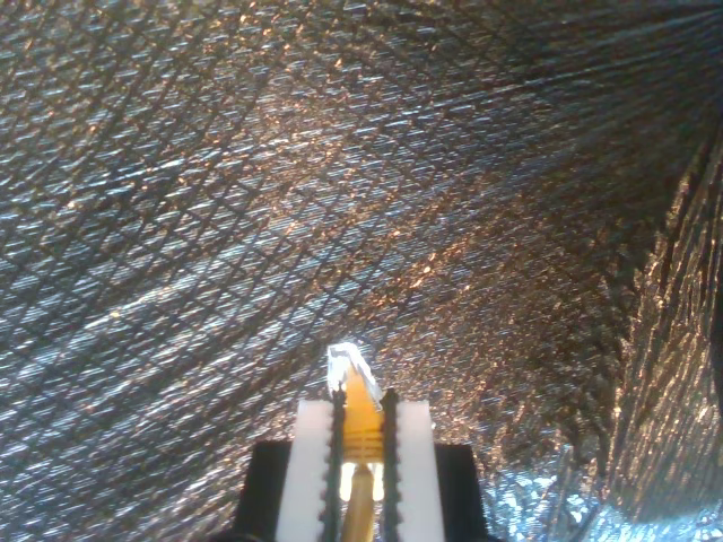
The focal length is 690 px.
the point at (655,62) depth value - 281 mm
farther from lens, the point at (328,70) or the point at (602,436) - the point at (602,436)
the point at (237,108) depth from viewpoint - 247 mm
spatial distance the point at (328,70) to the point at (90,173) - 91 mm
